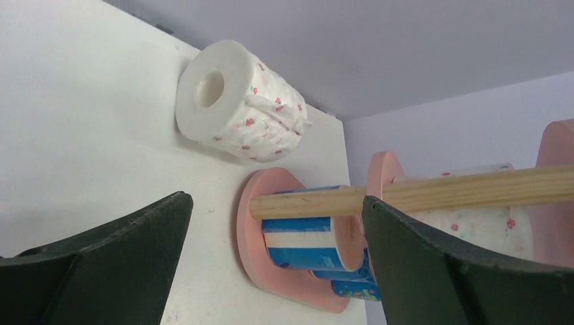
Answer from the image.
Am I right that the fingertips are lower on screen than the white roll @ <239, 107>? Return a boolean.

true

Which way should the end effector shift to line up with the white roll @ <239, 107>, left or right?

left

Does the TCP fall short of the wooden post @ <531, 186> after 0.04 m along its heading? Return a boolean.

true

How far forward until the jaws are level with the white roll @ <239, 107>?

5.3 in

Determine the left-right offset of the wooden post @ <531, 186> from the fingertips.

right 8.0 in

